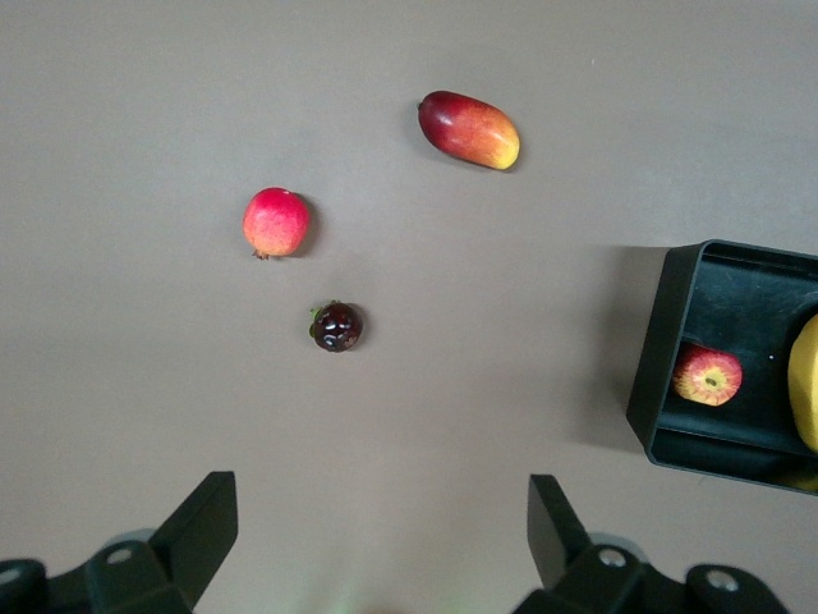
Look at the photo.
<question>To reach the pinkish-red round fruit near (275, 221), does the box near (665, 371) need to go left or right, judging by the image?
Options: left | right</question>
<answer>left</answer>
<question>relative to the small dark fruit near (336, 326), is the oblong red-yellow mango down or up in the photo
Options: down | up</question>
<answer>up</answer>
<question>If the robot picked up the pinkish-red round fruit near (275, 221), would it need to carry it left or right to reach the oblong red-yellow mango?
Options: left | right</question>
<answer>right</answer>
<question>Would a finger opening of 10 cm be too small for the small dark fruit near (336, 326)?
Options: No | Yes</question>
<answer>No</answer>
